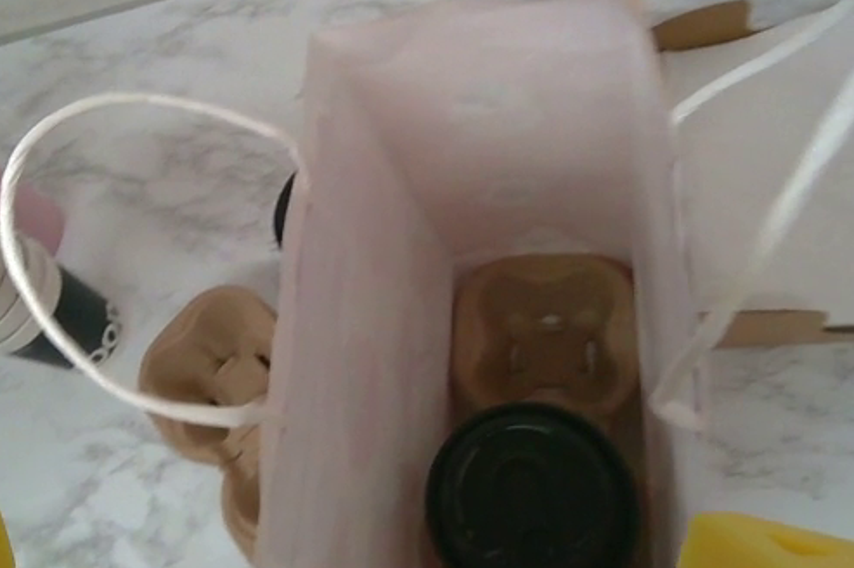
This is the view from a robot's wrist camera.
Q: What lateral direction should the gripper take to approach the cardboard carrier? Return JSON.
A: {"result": "right"}
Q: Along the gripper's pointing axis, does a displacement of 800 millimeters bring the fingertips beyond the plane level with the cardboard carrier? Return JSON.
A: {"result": true}
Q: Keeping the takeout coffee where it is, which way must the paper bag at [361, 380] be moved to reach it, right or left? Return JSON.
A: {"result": "right"}
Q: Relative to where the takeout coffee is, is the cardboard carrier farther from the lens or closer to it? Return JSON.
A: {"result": "farther"}
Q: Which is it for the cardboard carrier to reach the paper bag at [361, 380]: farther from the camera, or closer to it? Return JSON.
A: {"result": "closer"}
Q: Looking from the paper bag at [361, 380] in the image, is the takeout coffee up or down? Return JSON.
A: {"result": "down"}
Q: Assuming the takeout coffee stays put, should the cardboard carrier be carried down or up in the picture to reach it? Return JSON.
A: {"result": "down"}
